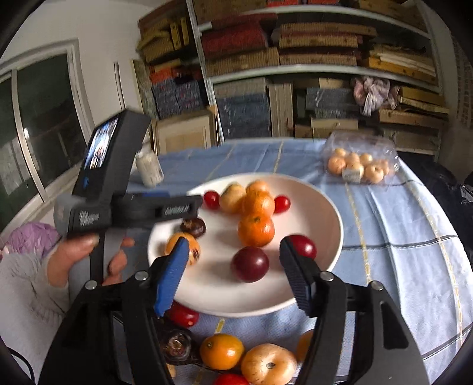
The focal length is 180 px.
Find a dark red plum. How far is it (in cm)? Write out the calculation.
Location: (250, 264)
Endpoints: (234, 275), (265, 253)
Span in pixels = √((265 - 234)² + (275 - 253)²) = 38 px
True span ≈ 3.7 cm
Depth = focal length × true span / span in pixels = 180 × 3.7 / 38 = 17.5 cm
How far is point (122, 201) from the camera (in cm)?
11.8
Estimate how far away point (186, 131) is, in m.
1.346
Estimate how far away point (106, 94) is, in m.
1.034
